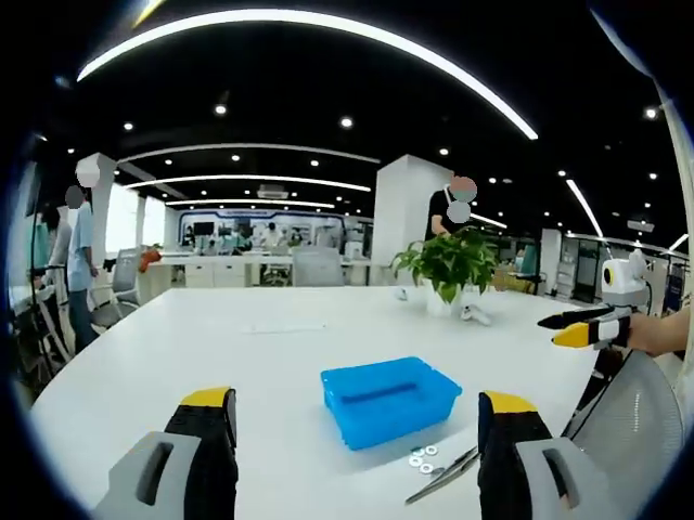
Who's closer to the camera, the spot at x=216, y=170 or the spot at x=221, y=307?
Should be the spot at x=221, y=307.
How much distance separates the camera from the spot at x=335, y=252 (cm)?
The spot at x=335, y=252 sits about 198.9 cm away.
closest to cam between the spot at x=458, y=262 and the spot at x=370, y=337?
The spot at x=370, y=337 is nearer the lens.
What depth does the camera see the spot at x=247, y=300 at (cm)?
About 81.5 cm from the camera.
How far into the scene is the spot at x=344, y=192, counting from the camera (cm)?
I'd say 503.9 cm.
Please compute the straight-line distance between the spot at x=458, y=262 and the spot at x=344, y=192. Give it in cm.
482.8 cm or so.
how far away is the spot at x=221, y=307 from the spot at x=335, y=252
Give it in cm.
approx 136.4 cm
